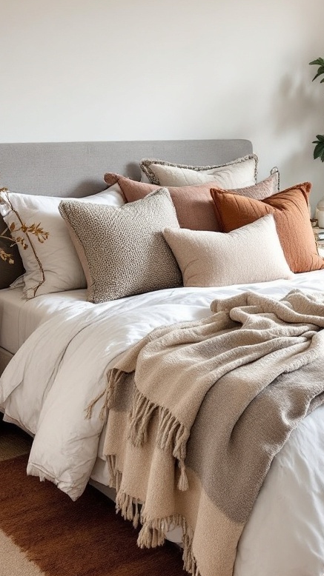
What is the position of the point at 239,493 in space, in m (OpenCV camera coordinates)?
(0.19, 0.50, 1.83)

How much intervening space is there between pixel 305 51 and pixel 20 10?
2.04 metres

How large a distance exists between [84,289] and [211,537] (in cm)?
160

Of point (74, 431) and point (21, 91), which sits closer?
point (74, 431)

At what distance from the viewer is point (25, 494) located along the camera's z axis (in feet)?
9.03

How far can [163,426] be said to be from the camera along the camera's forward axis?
204 cm

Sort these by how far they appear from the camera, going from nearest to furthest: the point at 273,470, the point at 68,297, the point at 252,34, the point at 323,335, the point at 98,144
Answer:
the point at 273,470, the point at 323,335, the point at 68,297, the point at 98,144, the point at 252,34

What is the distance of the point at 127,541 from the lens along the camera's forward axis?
2.44m

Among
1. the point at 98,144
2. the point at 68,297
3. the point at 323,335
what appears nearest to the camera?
the point at 323,335

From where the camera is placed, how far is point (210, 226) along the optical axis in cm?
351

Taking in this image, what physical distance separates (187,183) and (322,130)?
1.66 meters

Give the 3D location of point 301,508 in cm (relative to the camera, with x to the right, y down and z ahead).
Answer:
(33, 53, 179)

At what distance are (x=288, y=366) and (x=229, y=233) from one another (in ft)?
4.31

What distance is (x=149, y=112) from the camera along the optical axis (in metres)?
4.02

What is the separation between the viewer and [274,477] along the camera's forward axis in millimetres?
1834

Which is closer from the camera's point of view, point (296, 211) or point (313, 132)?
point (296, 211)

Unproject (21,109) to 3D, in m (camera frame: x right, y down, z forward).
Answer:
(-0.67, -0.85, 3.54)

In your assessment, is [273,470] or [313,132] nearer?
[273,470]

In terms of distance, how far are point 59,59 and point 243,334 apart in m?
2.02

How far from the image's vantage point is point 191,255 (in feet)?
10.2

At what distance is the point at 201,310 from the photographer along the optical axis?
107 inches

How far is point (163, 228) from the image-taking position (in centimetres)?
318

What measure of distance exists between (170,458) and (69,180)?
6.31ft
